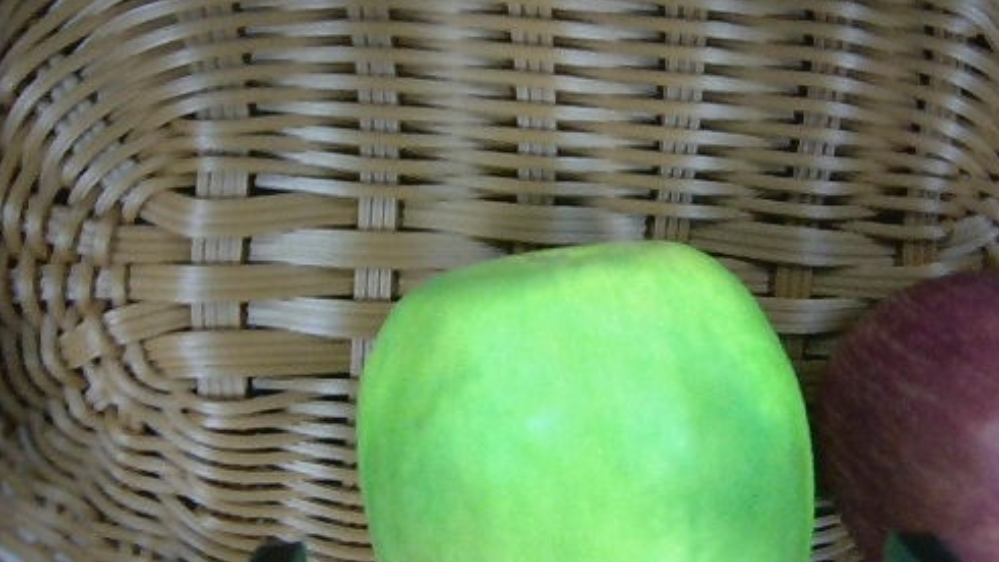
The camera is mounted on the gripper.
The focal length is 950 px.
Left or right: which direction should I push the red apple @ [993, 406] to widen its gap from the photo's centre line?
Right
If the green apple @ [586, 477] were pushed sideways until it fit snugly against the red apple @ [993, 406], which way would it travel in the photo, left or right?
Right
